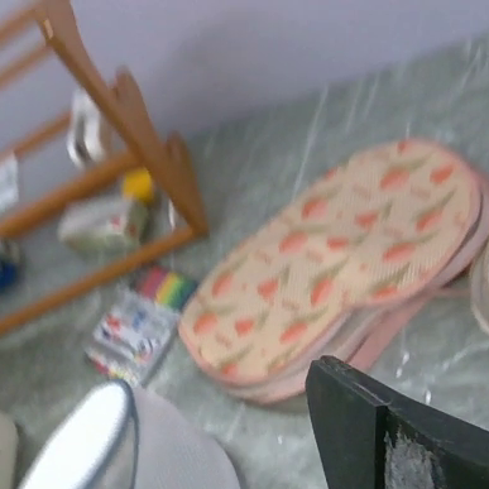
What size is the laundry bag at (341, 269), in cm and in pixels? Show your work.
Real size: about 31.1 cm
Endpoints: (219, 382), (462, 159)
Size in the image = sqrt((462 - 219)^2 + (382 - 159)^2) = 330 px
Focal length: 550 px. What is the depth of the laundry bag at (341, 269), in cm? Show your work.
Distance from the camera = focal length * real size / size in the image = 550 * 31.1 / 330 = 51.8 cm
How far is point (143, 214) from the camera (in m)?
0.71
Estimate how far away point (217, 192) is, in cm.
69.7
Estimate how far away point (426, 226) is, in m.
0.49
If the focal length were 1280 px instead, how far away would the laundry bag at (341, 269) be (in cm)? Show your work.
Distance from the camera = focal length * real size / size in the image = 1280 * 31.1 / 330 = 120.6 cm
